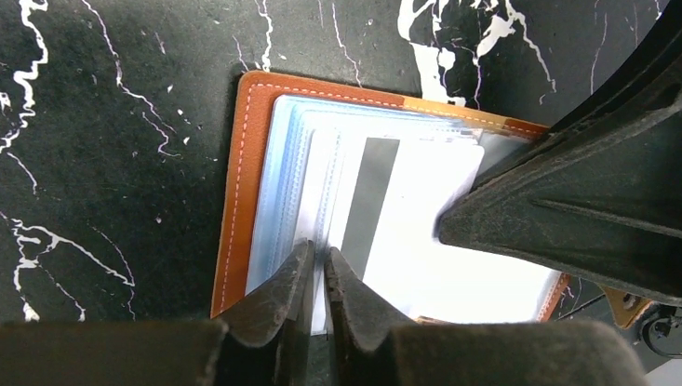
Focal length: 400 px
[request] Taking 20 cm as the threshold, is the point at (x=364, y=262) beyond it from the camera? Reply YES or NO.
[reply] NO
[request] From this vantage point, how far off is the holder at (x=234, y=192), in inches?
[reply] 5.5 in
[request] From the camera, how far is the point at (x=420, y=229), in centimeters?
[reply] 16.0 cm
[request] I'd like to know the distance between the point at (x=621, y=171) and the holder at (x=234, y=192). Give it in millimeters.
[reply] 126 mm
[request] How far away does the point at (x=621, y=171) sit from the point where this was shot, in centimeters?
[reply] 12.9 cm
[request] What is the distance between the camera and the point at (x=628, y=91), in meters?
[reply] 0.130 m
